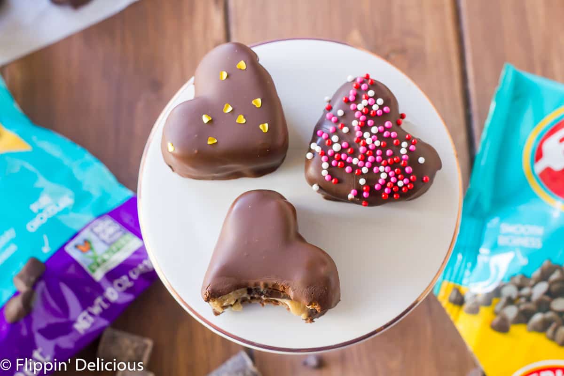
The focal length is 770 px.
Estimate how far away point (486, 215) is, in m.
0.30
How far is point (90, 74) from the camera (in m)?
0.32
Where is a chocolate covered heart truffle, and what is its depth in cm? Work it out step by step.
Position in the image: (227, 119)
Endpoints: (203, 178), (254, 53)
Apparent span = sqrt((254 - 203)**2 + (178 - 53)**2) = 135 px
True span ~ 4.3 cm
Distance = focal length * true span / apparent span = 770 * 4.3 / 135 = 24.5 cm
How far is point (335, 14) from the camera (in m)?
0.32
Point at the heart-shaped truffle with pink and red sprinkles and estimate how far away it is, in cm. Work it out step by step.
Position in the image: (367, 148)
Endpoints: (326, 104), (413, 198)
Apparent span = sqrt((413 - 326)**2 + (198 - 104)**2) = 128 px
True span ~ 4.1 cm
Distance = focal length * true span / apparent span = 770 * 4.1 / 128 = 24.7 cm
